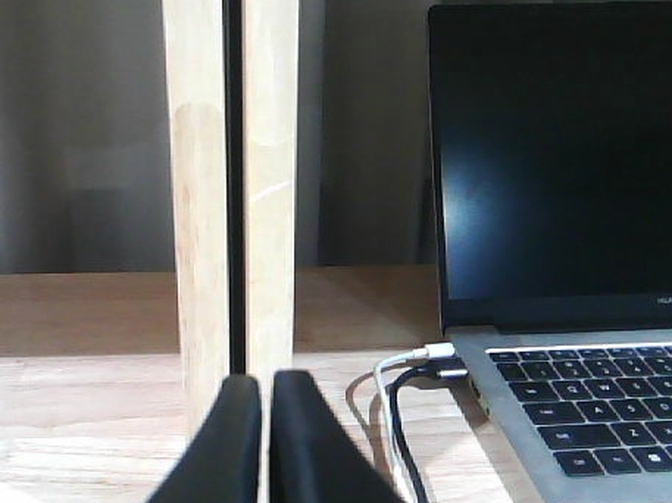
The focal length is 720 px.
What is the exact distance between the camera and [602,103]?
0.503m

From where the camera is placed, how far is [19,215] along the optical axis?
616 millimetres

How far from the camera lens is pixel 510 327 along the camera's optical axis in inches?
19.09

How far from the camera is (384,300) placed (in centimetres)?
54.7

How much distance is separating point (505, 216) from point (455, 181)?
0.040 m

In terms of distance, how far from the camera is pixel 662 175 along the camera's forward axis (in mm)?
507

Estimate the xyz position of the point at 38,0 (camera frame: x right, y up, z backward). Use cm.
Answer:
(-23.7, 20.1, -56.6)

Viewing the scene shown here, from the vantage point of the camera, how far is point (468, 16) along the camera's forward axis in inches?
19.69

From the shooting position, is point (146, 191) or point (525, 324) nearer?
point (525, 324)

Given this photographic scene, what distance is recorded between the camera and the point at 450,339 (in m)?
0.468

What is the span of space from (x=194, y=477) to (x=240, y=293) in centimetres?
15.9

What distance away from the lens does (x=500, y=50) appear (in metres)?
0.499

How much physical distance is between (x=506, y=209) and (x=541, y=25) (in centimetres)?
12.6

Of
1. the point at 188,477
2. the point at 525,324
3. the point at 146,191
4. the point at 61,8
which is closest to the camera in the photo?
the point at 188,477

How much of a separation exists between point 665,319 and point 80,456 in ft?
1.240

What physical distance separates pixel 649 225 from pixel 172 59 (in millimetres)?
390

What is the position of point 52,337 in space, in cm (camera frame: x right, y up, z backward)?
(-19.0, -5.8, -47.7)

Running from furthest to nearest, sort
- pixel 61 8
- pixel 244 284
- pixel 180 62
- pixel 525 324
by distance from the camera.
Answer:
pixel 61 8
pixel 525 324
pixel 244 284
pixel 180 62

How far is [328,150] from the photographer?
0.630 m

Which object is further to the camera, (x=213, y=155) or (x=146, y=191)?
(x=146, y=191)

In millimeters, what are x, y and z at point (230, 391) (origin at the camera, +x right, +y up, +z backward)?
(-16, -21, -107)

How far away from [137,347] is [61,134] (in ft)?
0.776

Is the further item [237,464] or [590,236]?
[590,236]
